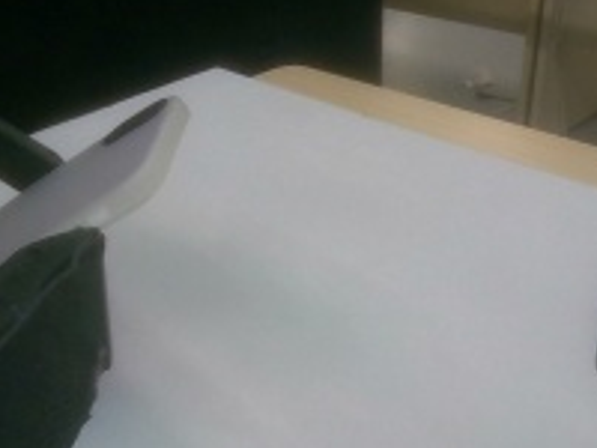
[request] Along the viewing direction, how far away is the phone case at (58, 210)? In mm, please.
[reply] 229
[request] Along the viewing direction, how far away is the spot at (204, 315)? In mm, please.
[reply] 326
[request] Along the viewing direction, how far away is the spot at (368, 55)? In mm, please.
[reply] 1502
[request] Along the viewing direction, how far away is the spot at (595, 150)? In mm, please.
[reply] 492
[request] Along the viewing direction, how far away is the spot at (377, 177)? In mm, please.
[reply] 437
